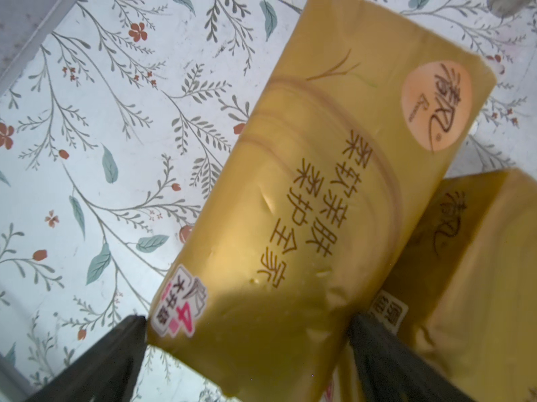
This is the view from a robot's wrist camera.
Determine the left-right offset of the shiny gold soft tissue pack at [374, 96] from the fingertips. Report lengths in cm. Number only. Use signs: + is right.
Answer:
+4.4
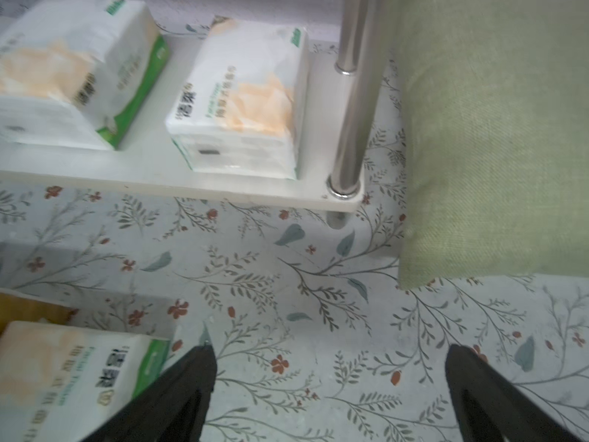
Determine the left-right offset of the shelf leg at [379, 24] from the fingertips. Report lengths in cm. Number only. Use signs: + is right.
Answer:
+2.1
